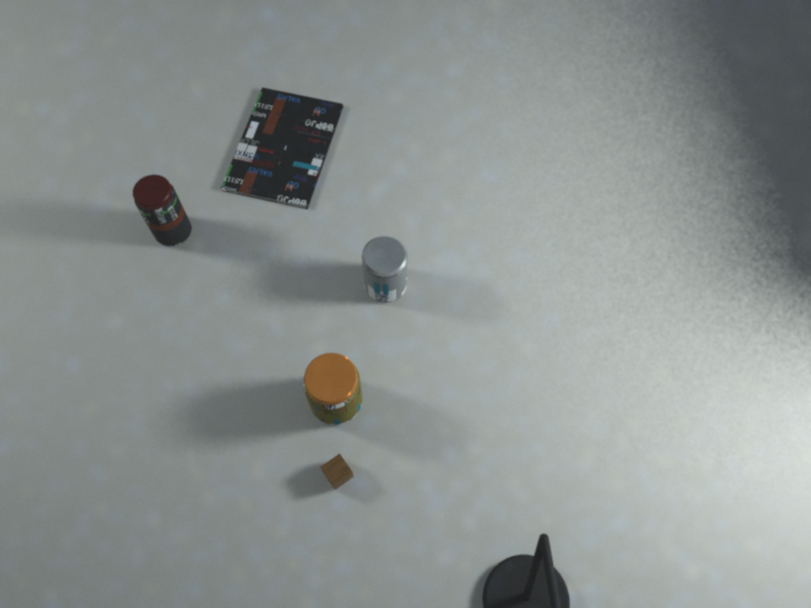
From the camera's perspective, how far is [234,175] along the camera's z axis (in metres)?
1.407

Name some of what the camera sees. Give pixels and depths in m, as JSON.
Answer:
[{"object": "jar", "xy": [161, 209], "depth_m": 1.251}]

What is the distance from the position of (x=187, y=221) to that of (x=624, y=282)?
0.772 meters

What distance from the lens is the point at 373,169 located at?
1.429 meters

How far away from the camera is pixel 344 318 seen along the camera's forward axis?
130.1cm

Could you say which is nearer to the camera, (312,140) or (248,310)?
(248,310)

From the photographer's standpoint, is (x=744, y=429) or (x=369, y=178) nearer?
(x=744, y=429)

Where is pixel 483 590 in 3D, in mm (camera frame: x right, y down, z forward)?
(113, 416, 1109)

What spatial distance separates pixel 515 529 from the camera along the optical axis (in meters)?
1.158

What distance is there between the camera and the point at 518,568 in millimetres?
1117

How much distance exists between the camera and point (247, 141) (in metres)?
1.439

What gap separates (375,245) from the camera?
1236 millimetres

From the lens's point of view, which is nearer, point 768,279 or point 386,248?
point 386,248

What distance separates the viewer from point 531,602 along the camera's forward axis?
1.098 metres

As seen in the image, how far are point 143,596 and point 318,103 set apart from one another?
3.012 feet

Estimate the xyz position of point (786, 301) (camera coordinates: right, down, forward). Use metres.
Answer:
(0.659, -0.005, 1.322)

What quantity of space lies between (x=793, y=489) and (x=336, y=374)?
2.397 feet

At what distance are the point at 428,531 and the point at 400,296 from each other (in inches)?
15.43
